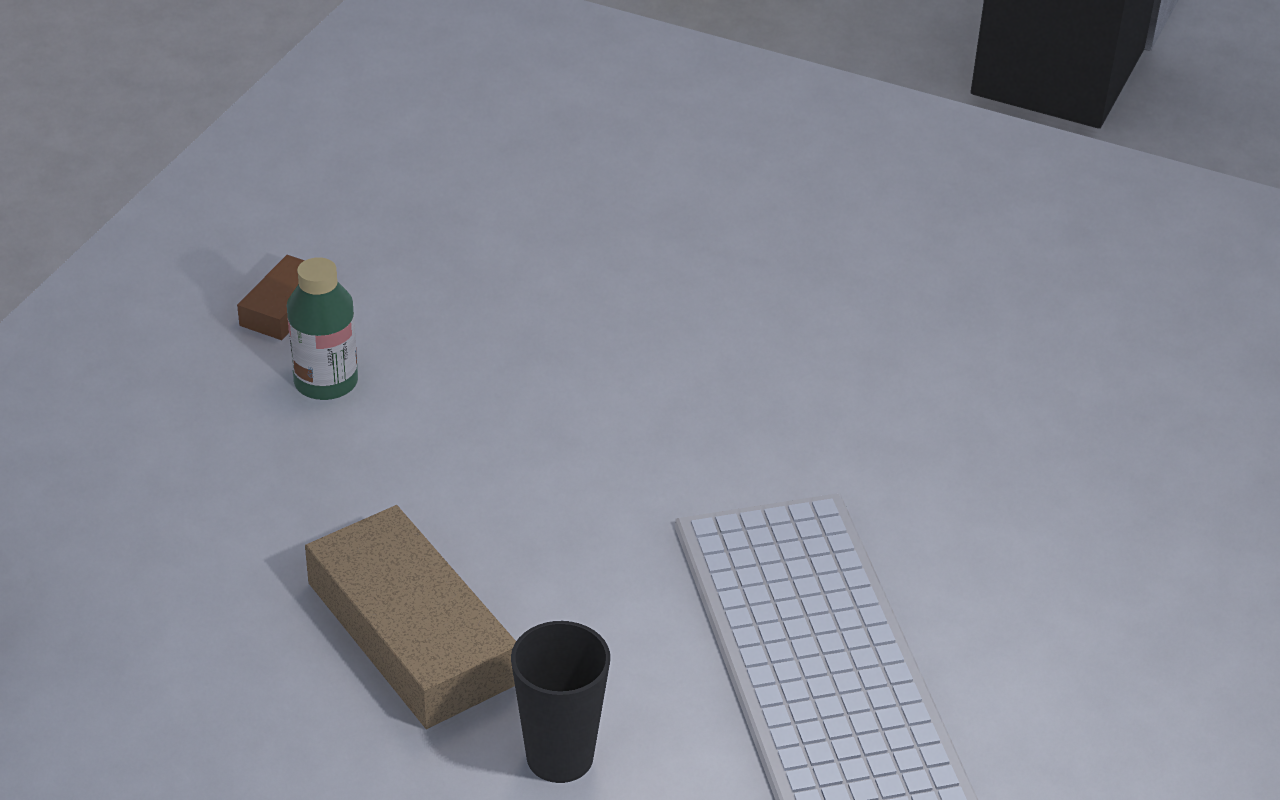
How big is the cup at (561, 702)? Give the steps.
Real size: about 11.1 cm
Edges: (561, 621), (561, 782)
Size in pixels = 782 - 621 = 161 px
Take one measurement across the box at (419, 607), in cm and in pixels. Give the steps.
Real size: about 8.5 cm
Edges: (364, 652), (458, 576)
Size in pixels = sqrt((458 - 364)^2 + (652 - 576)^2) = 121 px
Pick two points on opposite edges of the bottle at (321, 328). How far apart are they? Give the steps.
Real size: about 5.0 cm
Edges: (289, 331), (354, 326)
Size in pixels = sqrt((354 - 289)^2 + (331 - 326)^2) = 65 px
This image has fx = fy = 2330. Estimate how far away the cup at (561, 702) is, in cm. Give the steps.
Distance = focal length * real size / size in pixels = 2330 * 11.1 / 161 = 160.6 cm
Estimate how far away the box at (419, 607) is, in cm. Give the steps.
Distance = focal length * real size / size in pixels = 2330 * 8.5 / 121 = 163.7 cm
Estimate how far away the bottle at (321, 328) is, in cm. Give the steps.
Distance = focal length * real size / size in pixels = 2330 * 5.0 / 65 = 179.2 cm
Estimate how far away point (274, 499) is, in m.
1.777
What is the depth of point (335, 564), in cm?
166.9
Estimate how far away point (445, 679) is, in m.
1.590
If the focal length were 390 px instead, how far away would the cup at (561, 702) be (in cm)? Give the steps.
Distance = focal length * real size / size in pixels = 390 * 11.1 / 161 = 26.9 cm
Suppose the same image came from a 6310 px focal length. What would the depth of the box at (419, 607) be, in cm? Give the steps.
Distance = focal length * real size / size in pixels = 6310 * 8.5 / 121 = 443.3 cm
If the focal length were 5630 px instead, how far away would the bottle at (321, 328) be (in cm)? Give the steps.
Distance = focal length * real size / size in pixels = 5630 * 5.0 / 65 = 433.1 cm
